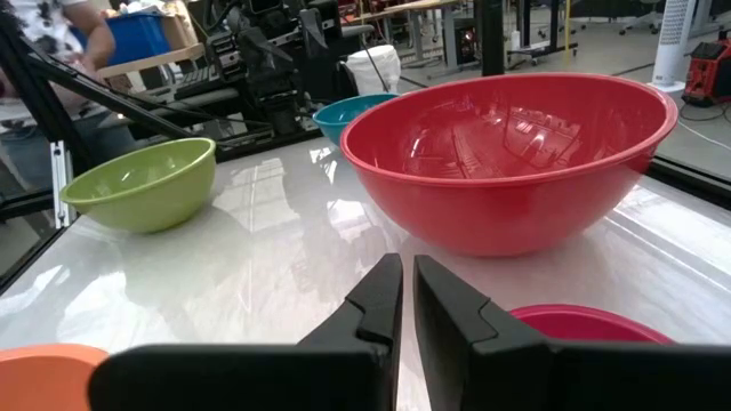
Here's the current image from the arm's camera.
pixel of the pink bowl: (584, 323)
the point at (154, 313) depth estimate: 351 mm
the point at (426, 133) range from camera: 420 mm
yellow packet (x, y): yellow packet not visible
